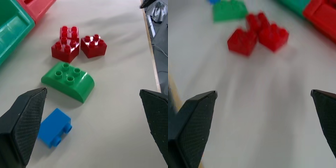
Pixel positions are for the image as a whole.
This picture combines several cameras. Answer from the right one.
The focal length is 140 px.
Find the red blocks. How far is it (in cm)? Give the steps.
Location: (242, 41)
Edges: (230, 36), (255, 44)
Size in pixels = √((255 − 230)² + (44 − 36)²) = 26 px
True size ≈ 3.5 cm
Distance from the camera = focal length × true size / size in pixels = 140 × 3.5 / 26 = 18.8 cm
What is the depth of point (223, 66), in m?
0.181
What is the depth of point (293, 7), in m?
0.215
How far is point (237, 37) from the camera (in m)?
0.187
